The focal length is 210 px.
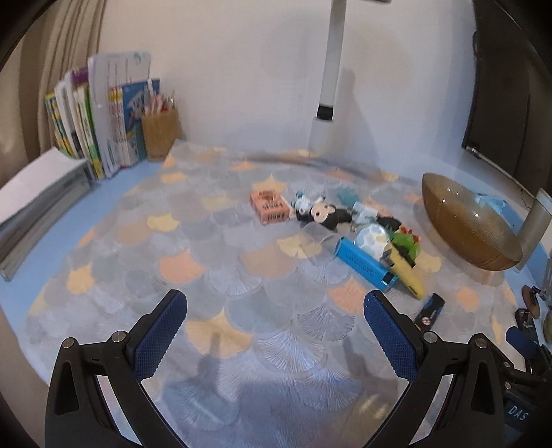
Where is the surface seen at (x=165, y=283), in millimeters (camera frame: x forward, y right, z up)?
(193, -111, -54)

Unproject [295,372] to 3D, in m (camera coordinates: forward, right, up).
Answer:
(0.139, 0.017, -0.111)

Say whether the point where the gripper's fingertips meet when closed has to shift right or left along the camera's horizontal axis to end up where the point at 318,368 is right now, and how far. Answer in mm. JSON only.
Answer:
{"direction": "right", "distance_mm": 36}

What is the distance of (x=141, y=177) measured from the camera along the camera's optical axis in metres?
0.38

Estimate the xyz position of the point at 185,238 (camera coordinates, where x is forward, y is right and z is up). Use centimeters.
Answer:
(24.7, -10.8, -1.0)

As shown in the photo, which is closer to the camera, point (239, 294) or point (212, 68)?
point (239, 294)

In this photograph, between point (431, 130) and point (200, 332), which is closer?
point (200, 332)

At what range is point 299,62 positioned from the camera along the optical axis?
362 mm

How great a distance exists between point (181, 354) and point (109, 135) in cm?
46.9

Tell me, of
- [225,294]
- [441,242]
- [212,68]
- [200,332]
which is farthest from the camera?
[212,68]

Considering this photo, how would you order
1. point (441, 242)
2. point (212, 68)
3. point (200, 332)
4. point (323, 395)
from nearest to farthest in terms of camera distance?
point (323, 395) → point (200, 332) → point (441, 242) → point (212, 68)

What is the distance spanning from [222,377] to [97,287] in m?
0.17

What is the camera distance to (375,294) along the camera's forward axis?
9.9cm

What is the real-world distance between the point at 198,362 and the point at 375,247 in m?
0.22

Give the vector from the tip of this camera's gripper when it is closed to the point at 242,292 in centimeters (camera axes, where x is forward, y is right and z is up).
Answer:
(6.7, -2.9, -2.4)

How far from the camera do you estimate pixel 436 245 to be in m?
0.27

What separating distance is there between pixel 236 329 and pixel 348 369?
102mm

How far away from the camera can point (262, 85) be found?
40.6 cm

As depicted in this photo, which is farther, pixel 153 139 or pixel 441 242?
pixel 153 139

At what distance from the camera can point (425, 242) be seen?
0.28 m

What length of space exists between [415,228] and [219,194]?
1.109 ft

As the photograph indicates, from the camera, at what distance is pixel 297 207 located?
0.941ft

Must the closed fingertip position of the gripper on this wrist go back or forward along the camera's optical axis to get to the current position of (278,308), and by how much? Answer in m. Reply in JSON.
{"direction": "forward", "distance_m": 0.056}

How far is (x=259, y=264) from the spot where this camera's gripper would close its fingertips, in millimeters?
98

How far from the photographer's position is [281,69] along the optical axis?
1.236ft

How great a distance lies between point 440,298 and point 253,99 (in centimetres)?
51.9

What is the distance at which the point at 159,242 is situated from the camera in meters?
0.24
